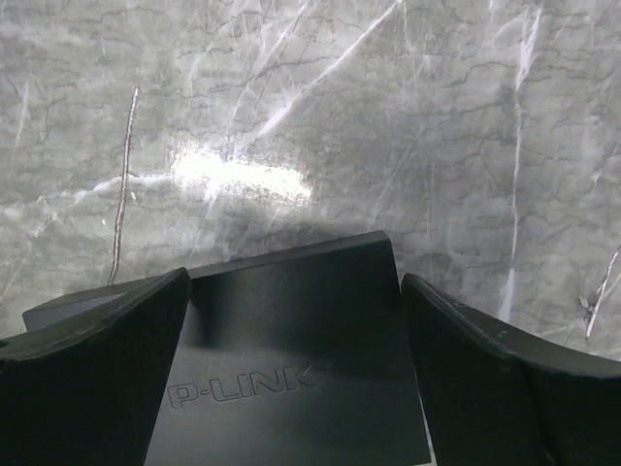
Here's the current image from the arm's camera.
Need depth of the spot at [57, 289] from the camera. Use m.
Its depth is about 0.185 meters.
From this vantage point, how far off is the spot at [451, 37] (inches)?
Depth: 6.2 inches.
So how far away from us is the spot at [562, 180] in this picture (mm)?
About 163 millimeters from the camera.
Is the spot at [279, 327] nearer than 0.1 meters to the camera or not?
no
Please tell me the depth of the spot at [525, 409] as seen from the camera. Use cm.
Looks like 6.3 centimeters.
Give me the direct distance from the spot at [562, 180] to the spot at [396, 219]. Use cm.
Estimated: 7.3 centimeters.
